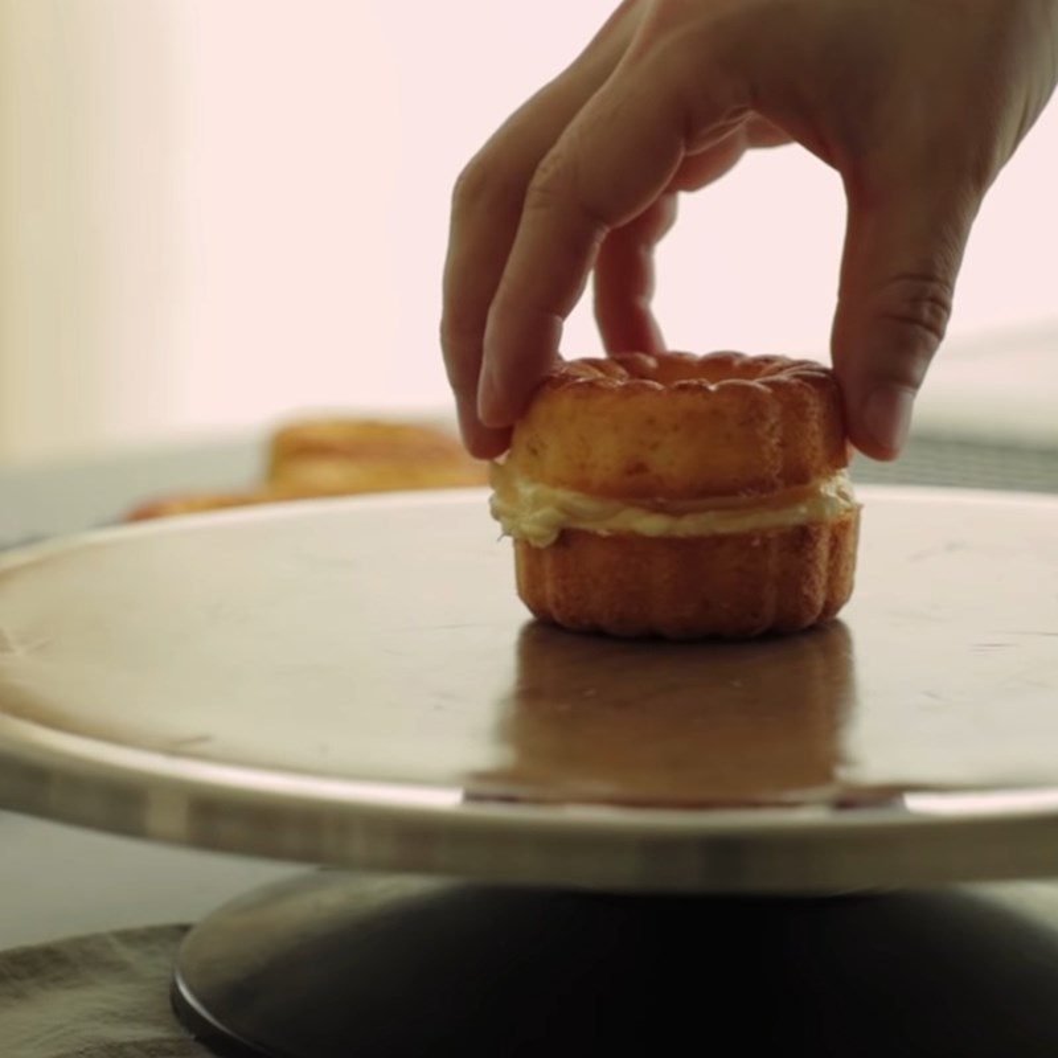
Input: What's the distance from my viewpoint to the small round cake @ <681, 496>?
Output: 63.6 centimeters.
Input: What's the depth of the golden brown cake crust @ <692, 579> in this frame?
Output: 63.7 centimeters.
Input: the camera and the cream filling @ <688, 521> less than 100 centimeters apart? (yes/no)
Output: Yes.
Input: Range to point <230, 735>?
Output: 55.4 centimeters.
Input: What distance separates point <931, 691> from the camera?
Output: 58.6 centimeters.
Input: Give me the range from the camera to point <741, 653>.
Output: 62.6 centimeters.
